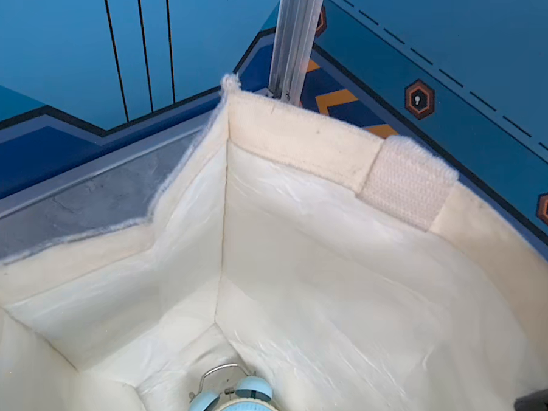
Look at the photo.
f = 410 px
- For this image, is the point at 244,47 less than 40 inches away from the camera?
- yes
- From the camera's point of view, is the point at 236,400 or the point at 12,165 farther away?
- the point at 12,165
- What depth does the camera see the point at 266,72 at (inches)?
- 26.9 inches
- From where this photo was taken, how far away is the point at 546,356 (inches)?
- 7.1 inches
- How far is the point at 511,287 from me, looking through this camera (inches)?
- 7.6 inches
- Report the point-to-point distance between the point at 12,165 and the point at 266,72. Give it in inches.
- 15.5 inches
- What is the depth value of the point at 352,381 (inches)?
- 12.5 inches
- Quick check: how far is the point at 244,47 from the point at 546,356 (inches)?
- 21.6 inches
